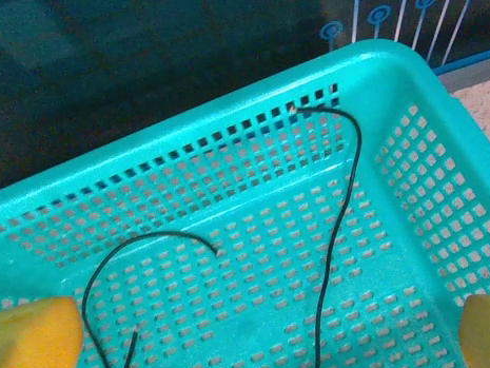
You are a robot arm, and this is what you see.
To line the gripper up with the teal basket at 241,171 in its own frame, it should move 1.8 cm left and 7.1 cm down.
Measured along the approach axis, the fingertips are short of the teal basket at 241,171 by 21.1 cm.
